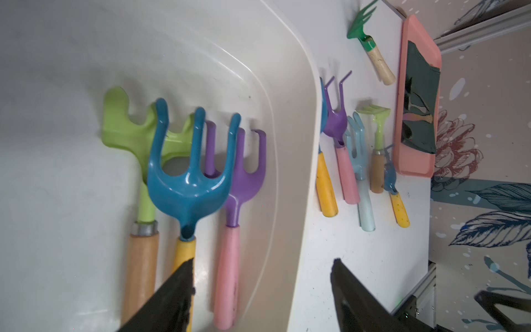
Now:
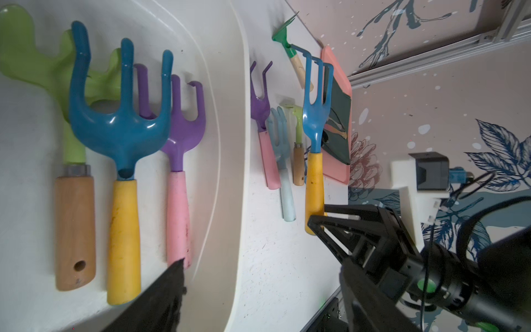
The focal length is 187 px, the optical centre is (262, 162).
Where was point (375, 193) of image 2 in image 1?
[470, 184]
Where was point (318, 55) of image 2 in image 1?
[398, 31]
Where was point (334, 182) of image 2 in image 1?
[415, 177]
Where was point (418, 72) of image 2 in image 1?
out of view
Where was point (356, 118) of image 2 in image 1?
[445, 92]
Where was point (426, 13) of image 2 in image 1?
out of view
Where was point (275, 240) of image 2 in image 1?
[353, 250]
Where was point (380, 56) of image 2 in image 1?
[491, 4]
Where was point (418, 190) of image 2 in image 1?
out of view
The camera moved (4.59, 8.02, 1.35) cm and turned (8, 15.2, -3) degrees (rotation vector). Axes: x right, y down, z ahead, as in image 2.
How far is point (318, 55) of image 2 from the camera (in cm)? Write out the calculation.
Match in image 1: (398, 31)
Lens distortion: small, but non-square pixels can throw off triangulation
Depth by eye: about 54.7 cm
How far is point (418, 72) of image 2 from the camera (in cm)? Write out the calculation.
Match in image 1: out of view, so can't triangulate
Depth by eye: about 66.4 cm
